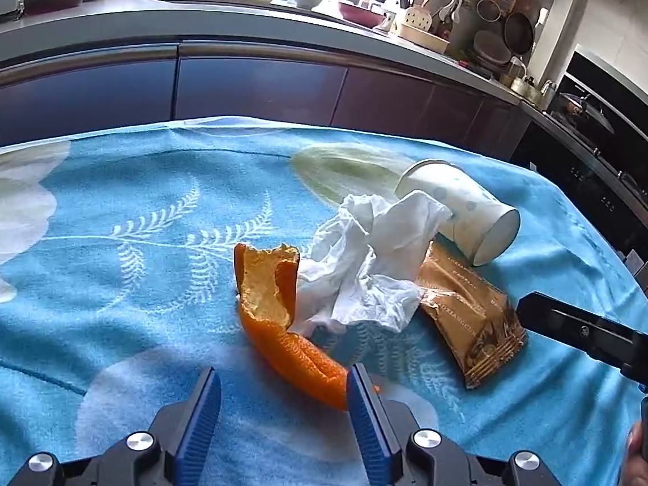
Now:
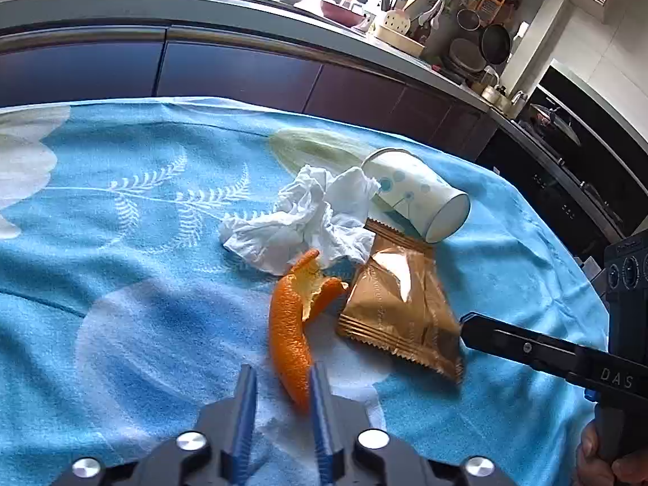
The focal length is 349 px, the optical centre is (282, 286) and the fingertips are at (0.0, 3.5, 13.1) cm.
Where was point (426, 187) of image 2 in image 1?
[472, 204]
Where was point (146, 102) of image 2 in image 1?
[154, 129]
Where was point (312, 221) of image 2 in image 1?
[347, 272]
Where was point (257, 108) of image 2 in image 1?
[277, 124]
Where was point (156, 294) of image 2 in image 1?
[164, 366]
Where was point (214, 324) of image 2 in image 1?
[231, 397]
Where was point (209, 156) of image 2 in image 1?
[225, 185]
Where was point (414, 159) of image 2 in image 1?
[455, 170]
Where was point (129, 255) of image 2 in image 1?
[132, 318]
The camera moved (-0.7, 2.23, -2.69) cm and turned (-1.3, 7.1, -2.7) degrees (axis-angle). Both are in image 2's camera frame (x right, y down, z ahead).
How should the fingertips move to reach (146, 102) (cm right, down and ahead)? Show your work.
Same point in image 1: (154, 129)
Lens distortion: too large to triangulate
Depth by eye: about 23.7 cm
Right of the camera: about -10.9 cm
Down from the camera: about -14.7 cm
From the fingertips = (right, down, depth) - fingertips = (-10.9, -14.7, 23.7) - (0.0, 3.5, 13.1) = (-10.9, -18.2, 10.6) cm
If I closed now, would that point be between the fingertips? no
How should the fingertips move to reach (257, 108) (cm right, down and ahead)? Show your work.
Same point in image 1: (277, 124)
Lens distortion: too large to triangulate
Depth by eye: about 29.3 cm
Right of the camera: about -2.3 cm
Down from the camera: about -16.4 cm
From the fingertips = (right, down, depth) - fingertips = (-2.3, -16.4, 29.3) - (0.0, 3.5, 13.1) = (-2.3, -19.9, 16.2) cm
If I closed now, would that point be between the fingertips? no
